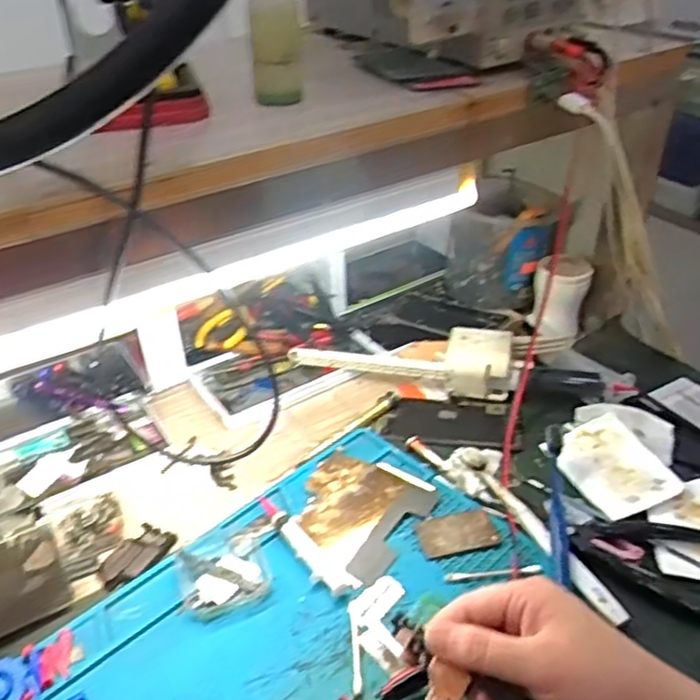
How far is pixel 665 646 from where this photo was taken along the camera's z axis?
47.0 cm

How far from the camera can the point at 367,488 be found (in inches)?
23.13

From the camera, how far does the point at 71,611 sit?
1.628 feet

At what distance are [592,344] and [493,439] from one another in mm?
231

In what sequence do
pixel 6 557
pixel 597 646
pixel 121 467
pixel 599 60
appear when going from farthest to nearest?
pixel 121 467 → pixel 599 60 → pixel 6 557 → pixel 597 646

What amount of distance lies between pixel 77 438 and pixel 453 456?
0.350 metres

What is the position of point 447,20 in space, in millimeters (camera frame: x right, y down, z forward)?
(69, -234, 496)

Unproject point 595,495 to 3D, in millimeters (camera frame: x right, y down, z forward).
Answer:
(204, 121, 579)

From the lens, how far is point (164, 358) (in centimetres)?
69.3

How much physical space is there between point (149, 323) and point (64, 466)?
153 millimetres

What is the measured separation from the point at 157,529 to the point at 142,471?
2.72 inches

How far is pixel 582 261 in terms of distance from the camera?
0.748 meters

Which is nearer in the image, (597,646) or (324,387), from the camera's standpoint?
(597,646)

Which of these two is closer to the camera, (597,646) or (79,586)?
(597,646)

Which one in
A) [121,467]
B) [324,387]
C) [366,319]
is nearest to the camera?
[121,467]

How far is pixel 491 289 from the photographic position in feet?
2.646

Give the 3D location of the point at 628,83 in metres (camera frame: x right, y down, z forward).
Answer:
(0.260, -0.249, 0.654)

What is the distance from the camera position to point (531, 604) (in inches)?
14.93

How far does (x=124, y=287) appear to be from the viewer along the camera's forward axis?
39.0 centimetres

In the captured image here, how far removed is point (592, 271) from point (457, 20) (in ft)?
1.095

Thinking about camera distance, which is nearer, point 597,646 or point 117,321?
point 597,646

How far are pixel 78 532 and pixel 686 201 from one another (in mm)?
1223

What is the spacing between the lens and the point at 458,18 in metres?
0.501
